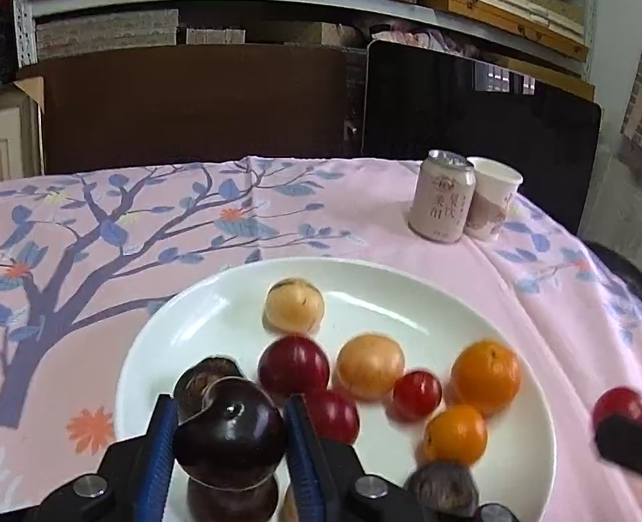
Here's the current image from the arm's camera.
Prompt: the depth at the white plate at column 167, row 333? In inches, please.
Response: That's 9 in.

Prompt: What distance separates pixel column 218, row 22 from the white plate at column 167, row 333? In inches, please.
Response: It's about 44 in.

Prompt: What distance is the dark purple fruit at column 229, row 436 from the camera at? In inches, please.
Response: The camera is 4 in from the dark purple fruit at column 229, row 436.

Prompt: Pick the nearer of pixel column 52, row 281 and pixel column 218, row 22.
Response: Pixel column 52, row 281 is closest.

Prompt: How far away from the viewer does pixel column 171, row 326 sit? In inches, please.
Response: Pixel column 171, row 326 sits about 10 in away.

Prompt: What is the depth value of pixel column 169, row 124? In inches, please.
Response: 40 in or so.

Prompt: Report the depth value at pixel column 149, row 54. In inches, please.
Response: I'd estimate 36 in.

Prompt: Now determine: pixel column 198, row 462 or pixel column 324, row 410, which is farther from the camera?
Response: That would be pixel column 324, row 410.

